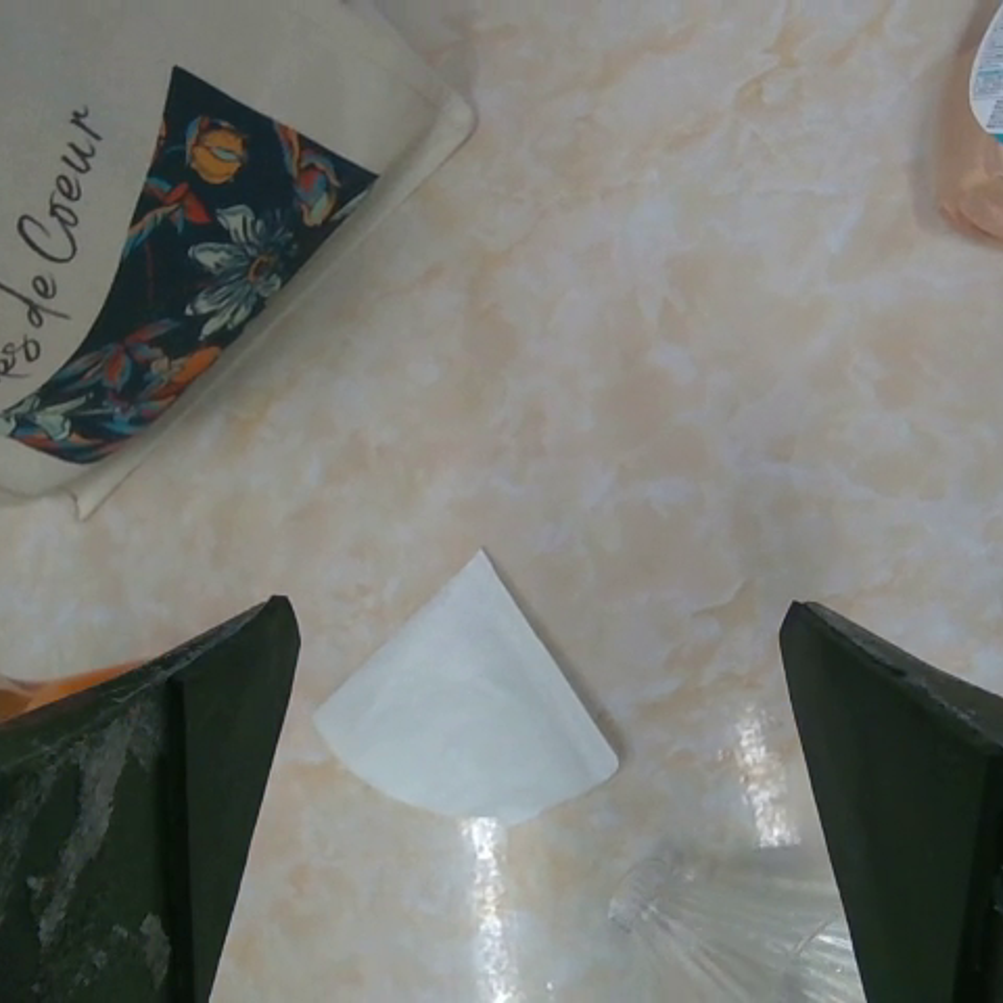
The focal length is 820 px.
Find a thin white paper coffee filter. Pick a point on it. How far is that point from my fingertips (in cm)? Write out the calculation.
Where the fingertips would meet: pixel (539, 619), depth ≈ 14.9 cm
Thin white paper coffee filter: pixel (460, 721), depth ≈ 36.6 cm
Ahead = object depth - fingertip depth = 36.6 - 14.9 = 21.7 cm
Right of the fingertips ≈ -4.1 cm
Down from the fingertips ≈ 7.5 cm
Total distance = √(ahead² + right² + down²) = √(21.7² + (-4.1)² + 7.5²) = 23.3 cm
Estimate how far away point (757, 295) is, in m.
0.345
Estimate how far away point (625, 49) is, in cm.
39.4
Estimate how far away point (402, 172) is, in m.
0.429
